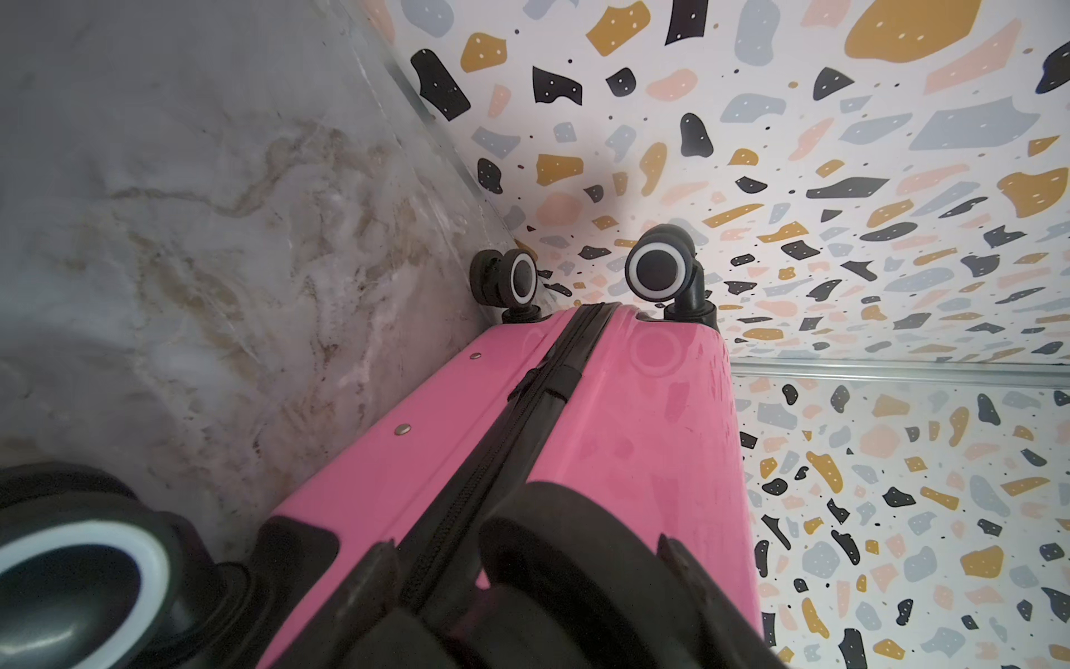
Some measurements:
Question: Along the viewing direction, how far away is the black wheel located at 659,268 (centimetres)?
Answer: about 28.7 centimetres

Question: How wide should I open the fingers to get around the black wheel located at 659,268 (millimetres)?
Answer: about 48 millimetres

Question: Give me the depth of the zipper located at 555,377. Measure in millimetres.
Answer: about 227 millimetres

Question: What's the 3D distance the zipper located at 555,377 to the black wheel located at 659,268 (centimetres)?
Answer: about 12.7 centimetres

